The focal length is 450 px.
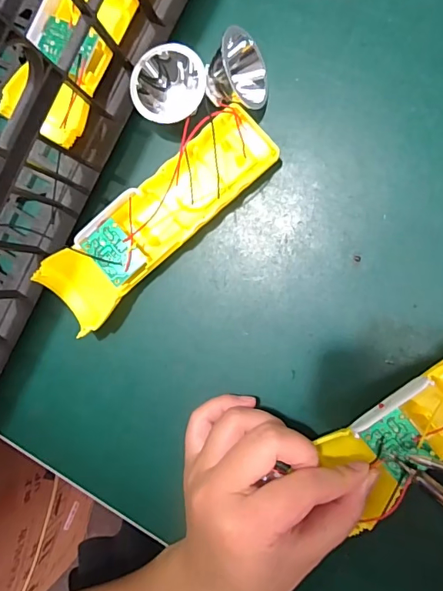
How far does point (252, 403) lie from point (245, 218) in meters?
0.114

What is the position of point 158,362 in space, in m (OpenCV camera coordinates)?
(-0.042, 0.044, 0.295)

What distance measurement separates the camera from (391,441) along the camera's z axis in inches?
9.46

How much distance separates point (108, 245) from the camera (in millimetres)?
269

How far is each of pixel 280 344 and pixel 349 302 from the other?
0.161 feet

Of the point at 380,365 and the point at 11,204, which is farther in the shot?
the point at 11,204

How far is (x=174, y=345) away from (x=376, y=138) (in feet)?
0.586

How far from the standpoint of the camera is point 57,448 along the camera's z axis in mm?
303

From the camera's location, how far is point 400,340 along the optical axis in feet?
0.873

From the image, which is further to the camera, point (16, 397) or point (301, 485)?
point (16, 397)

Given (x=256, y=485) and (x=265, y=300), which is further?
(x=265, y=300)

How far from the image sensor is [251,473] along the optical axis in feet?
0.713

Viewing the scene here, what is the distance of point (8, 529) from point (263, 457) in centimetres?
54.3

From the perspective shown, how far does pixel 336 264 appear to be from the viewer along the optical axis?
0.891ft

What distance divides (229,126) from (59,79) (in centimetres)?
9.8

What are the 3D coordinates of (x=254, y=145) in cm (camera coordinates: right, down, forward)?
(2.0, -9.1, 26.9)

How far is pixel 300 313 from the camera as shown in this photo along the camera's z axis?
0.276 metres

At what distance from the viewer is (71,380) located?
0.302 meters

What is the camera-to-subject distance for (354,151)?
269mm

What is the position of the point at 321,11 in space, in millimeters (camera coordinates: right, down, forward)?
(61, -172, 270)

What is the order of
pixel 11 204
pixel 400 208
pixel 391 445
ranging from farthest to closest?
pixel 11 204
pixel 400 208
pixel 391 445

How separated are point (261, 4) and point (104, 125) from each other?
12.3 cm

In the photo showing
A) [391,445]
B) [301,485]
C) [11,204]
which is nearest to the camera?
[301,485]
